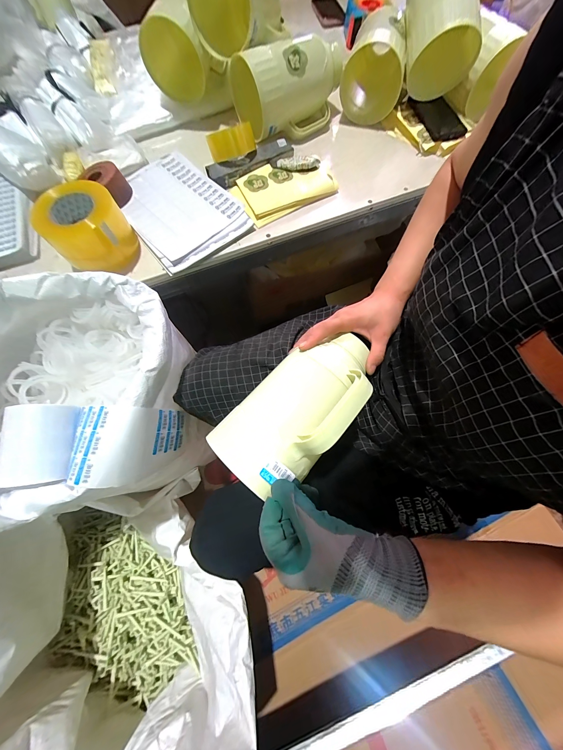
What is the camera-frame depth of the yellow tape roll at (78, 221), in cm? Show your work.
Opposite edges: (32, 226), (131, 226)
Actual size across the line of sight ~ 19.1 cm
Apparent size = 131 - 32 = 99 px
Focal length ~ 260 px
Depth = focal length * actual size / apparent size = 260 * 19.1 / 99 = 50.2 cm
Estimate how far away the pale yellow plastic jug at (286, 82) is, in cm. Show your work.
Opposite edges: (228, 73), (342, 73)
Actual size across the line of sight ~ 26.7 cm
Apparent size = 342 - 228 = 114 px
Depth = focal length * actual size / apparent size = 260 * 26.7 / 114 = 60.9 cm
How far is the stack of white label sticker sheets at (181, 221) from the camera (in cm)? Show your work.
Opposite edges: (148, 163), (214, 253)
Actual size across the line of sight ~ 24.1 cm
Apparent size = sqrt((214 - 148)**2 + (253 - 163)**2) = 112 px
Depth = focal length * actual size / apparent size = 260 * 24.1 / 112 = 55.9 cm
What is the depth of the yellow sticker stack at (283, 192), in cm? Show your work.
Opposite edges: (243, 204), (326, 168)
Actual size across the line of sight ~ 20.0 cm
Apparent size = sqrt((326 - 243)**2 + (204 - 168)**2) = 90 px
Depth = focal length * actual size / apparent size = 260 * 20.0 / 90 = 57.8 cm
